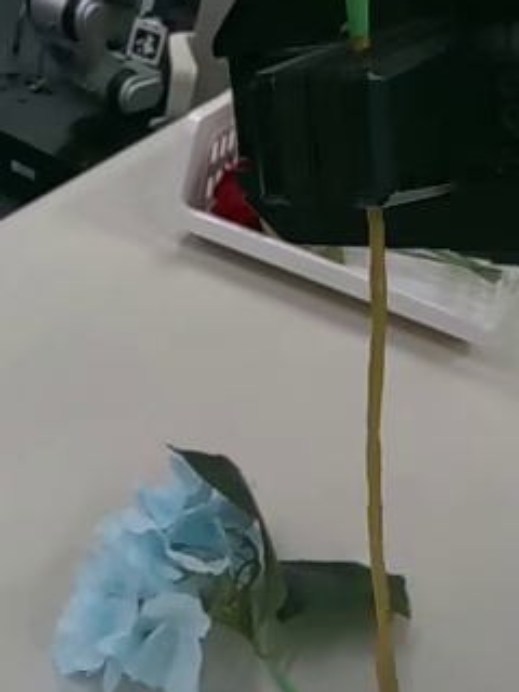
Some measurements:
(1) Estimate the distance from the camera to the point at (42, 613).
A) 18 inches
B) 6 inches
C) 9 inches
D) 13 inches
Solution: A
(2) the point at (321, 85) further than 3 inches from cam
A) Yes
B) No
Solution: A
(3) Determine whether the point at (169, 431) or the point at (215, 645) is closer to the camera.
A) the point at (215, 645)
B) the point at (169, 431)
Solution: A
